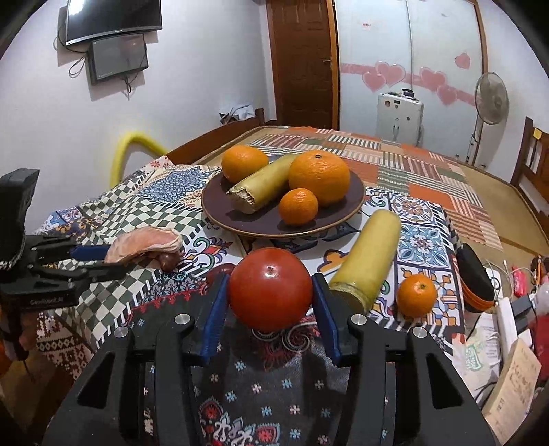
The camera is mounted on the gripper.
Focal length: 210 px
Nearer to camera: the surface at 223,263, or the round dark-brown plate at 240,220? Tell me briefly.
The surface at 223,263 sits closer.
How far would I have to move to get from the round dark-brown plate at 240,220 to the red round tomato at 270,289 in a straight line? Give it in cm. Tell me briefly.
About 13.1 cm apart.
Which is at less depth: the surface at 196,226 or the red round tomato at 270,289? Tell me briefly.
The red round tomato at 270,289 sits closer.
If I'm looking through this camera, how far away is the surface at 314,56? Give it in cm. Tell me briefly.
Approximately 190.4 cm.
